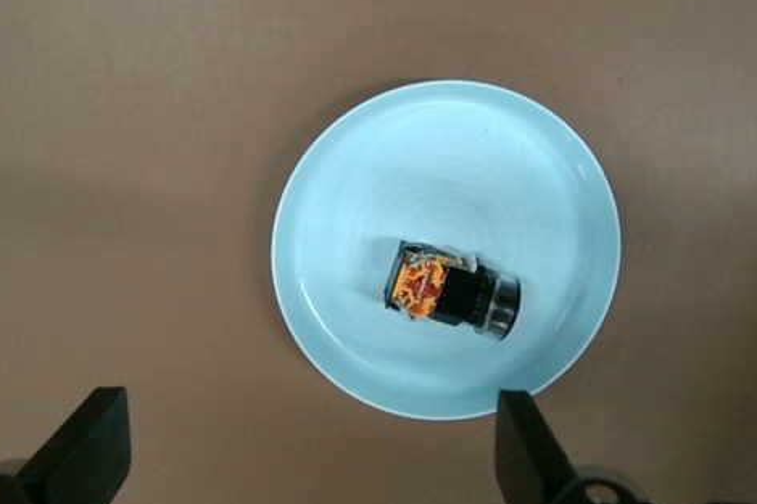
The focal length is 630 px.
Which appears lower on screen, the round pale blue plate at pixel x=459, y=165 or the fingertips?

The fingertips are lower in the picture.

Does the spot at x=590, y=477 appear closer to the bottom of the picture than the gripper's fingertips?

Yes.

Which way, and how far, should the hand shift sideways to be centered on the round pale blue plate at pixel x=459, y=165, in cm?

The side offset from the fingertips to the round pale blue plate at pixel x=459, y=165 works out to 6.9 cm right.

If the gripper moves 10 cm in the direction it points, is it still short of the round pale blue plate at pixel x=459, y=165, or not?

Yes

